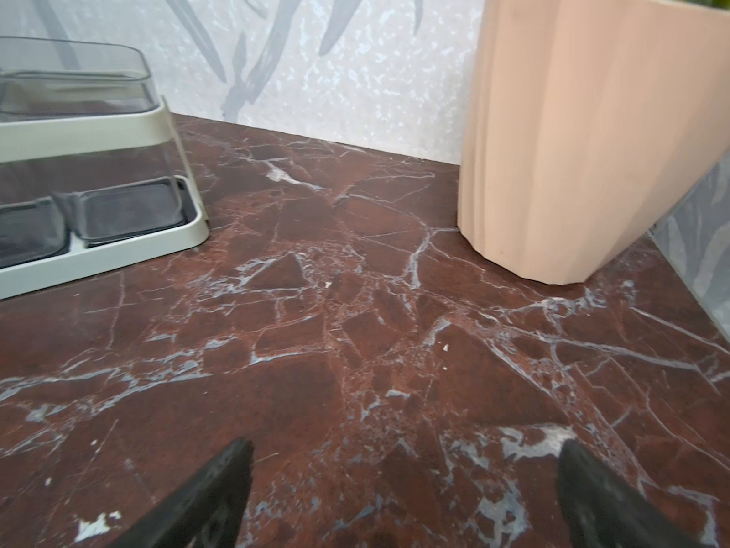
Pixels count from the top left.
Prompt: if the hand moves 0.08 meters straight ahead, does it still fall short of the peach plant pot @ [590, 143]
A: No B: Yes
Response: B

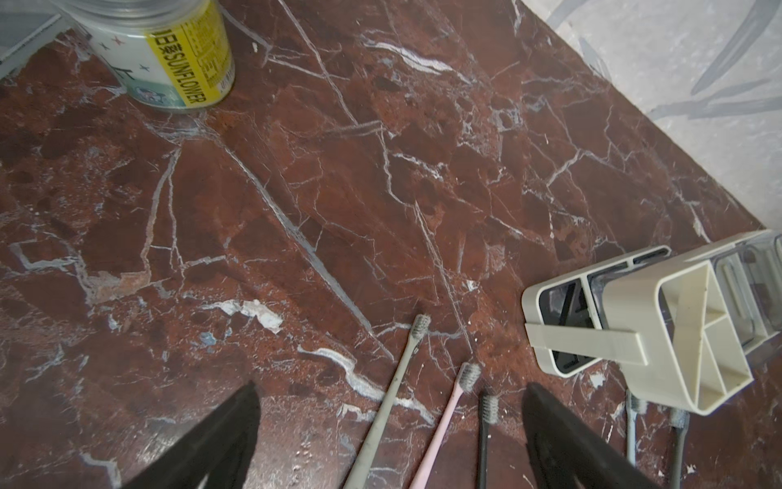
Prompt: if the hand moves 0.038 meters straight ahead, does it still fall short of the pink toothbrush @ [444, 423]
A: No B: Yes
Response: B

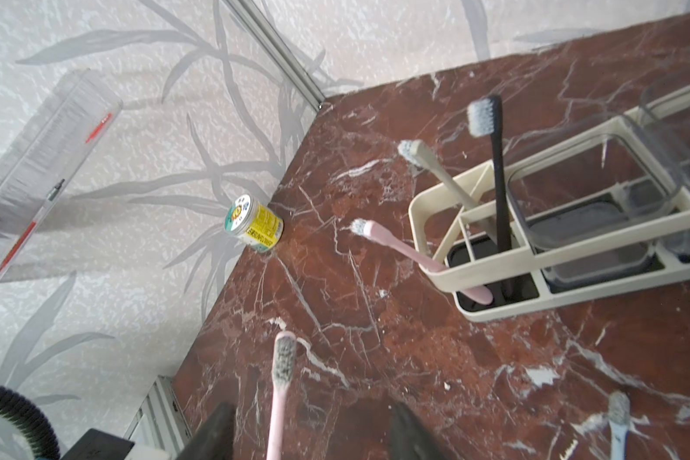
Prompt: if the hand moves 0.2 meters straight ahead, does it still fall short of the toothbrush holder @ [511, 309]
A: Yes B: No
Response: B

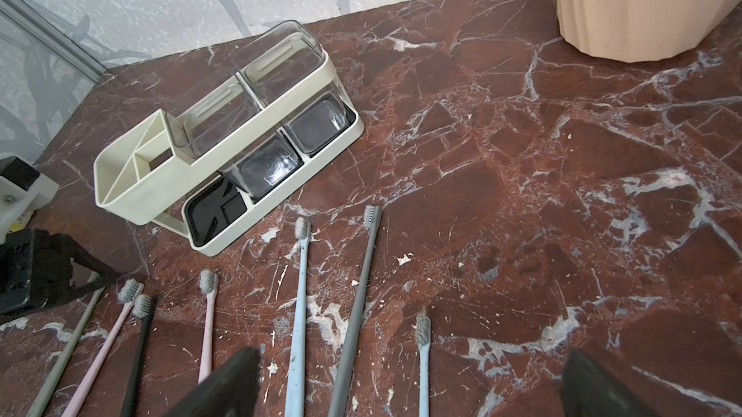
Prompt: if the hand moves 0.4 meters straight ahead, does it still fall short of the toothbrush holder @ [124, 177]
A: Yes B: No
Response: B

